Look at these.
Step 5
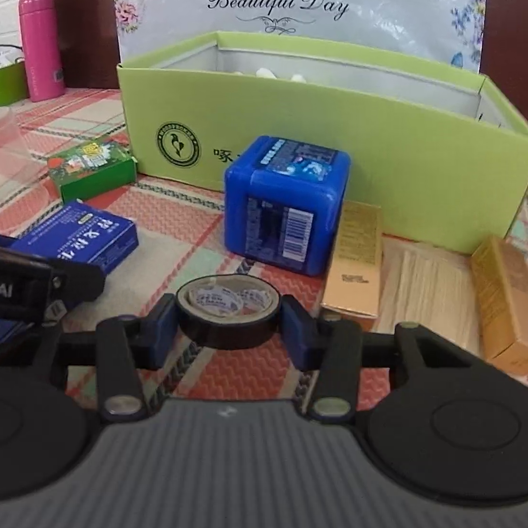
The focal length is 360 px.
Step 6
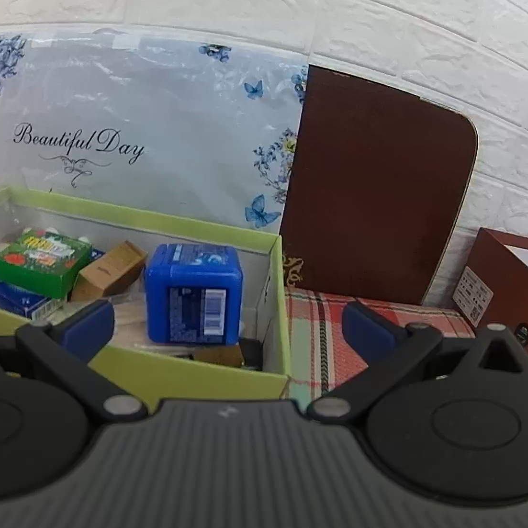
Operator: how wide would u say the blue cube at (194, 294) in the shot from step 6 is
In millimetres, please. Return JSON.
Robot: {"value_mm": 58}
